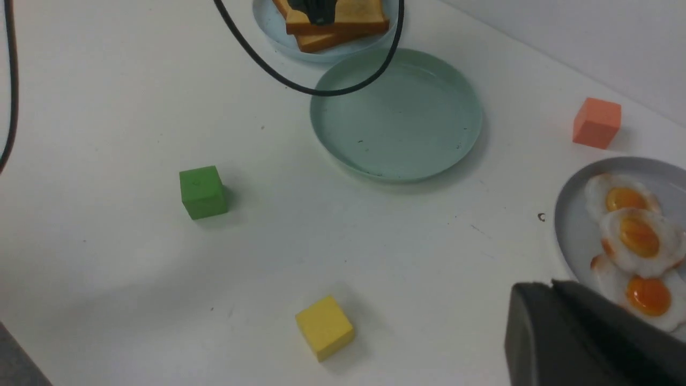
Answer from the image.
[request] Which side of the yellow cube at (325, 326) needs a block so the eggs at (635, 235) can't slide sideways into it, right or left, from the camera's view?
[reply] right
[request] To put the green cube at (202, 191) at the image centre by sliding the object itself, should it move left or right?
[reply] right
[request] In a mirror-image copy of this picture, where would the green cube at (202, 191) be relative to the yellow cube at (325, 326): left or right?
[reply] right
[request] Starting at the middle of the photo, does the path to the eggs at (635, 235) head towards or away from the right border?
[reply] towards
